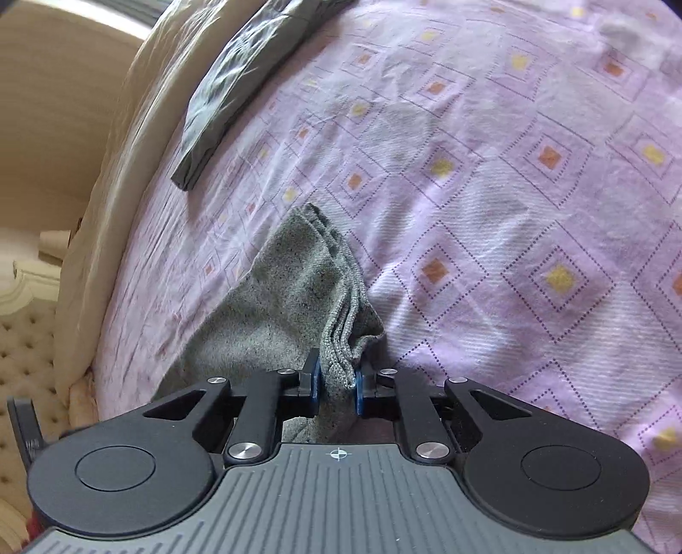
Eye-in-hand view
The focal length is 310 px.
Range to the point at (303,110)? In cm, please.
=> 24.8 cm
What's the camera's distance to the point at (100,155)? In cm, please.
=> 176.9 cm
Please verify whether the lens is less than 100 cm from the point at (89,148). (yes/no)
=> no
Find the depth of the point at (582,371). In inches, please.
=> 3.8 in
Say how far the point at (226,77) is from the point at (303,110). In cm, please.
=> 18.8 cm
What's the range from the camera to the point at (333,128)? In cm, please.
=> 21.9 cm
